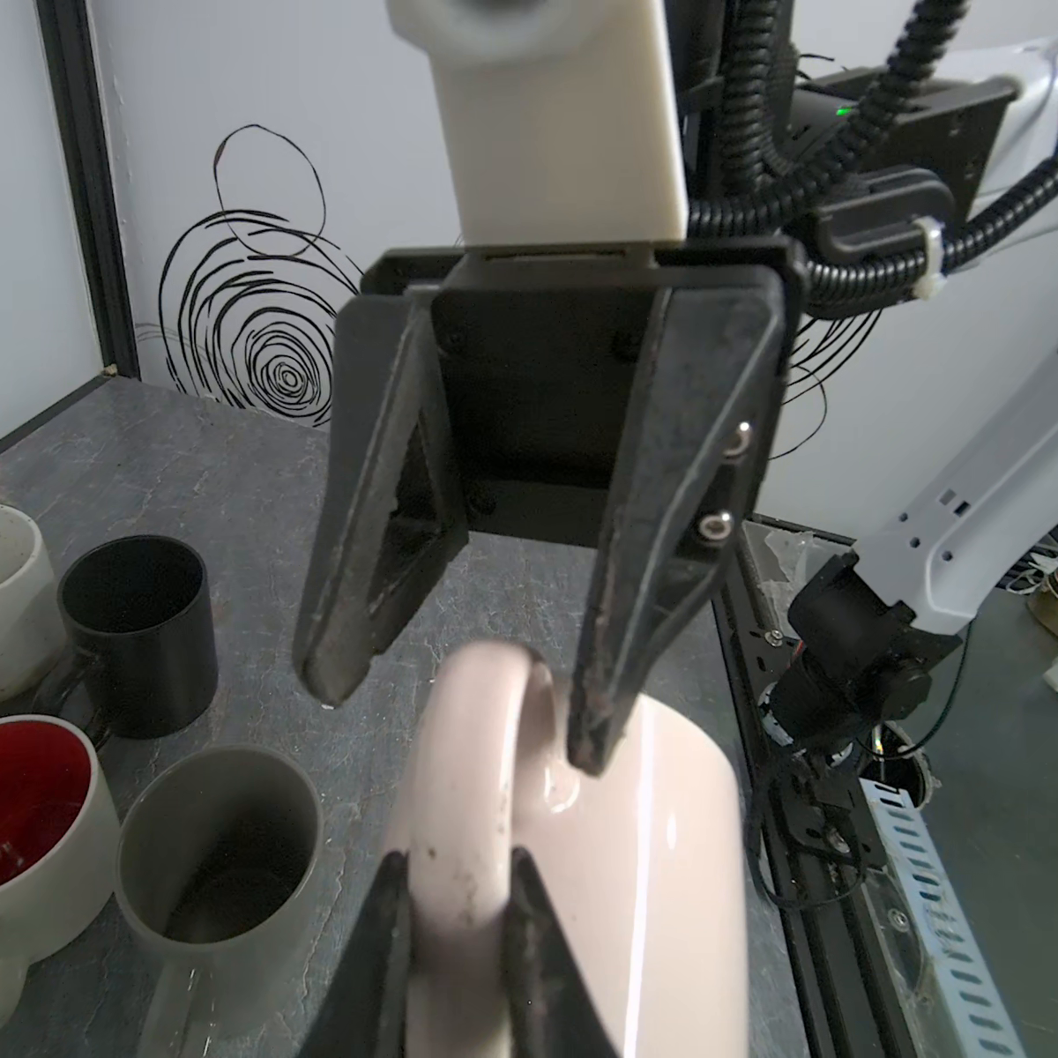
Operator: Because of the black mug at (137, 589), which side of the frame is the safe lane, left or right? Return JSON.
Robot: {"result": "right"}
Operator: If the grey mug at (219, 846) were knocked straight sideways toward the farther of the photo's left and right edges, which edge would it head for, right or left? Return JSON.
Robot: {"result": "right"}
